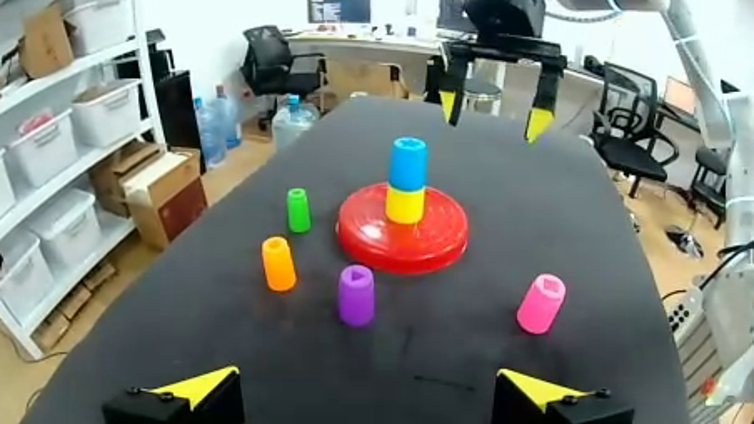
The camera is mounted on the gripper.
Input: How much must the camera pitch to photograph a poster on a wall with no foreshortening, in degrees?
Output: 33°
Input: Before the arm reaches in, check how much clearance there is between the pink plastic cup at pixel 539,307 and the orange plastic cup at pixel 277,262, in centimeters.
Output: 24 centimeters
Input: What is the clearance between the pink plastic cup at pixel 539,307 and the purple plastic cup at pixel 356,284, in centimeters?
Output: 15 centimeters
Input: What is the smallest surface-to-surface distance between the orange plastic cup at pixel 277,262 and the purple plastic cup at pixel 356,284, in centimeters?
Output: 7 centimeters
